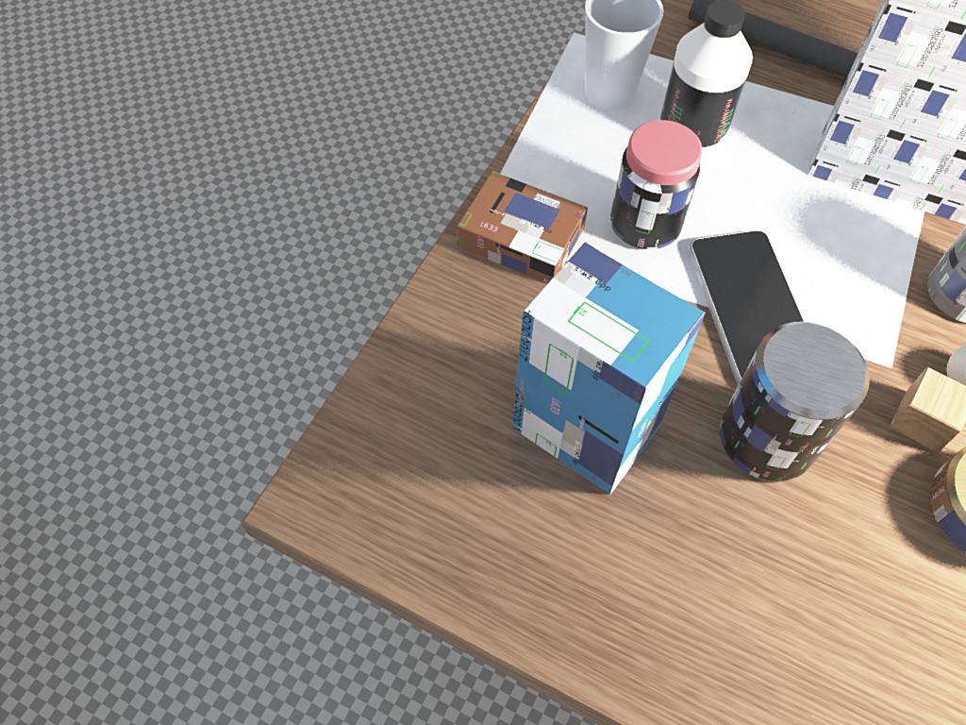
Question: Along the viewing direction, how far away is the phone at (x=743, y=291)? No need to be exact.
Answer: approx. 76 cm

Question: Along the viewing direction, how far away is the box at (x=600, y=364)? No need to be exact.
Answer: approx. 55 cm

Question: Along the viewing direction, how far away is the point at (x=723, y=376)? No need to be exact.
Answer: approx. 72 cm

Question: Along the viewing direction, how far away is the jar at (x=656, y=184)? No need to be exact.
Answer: approx. 72 cm

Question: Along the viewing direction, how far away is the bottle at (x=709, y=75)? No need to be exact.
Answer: approx. 76 cm

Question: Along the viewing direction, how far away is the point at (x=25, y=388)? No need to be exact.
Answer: approx. 148 cm

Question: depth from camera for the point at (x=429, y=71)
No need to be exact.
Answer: approx. 185 cm

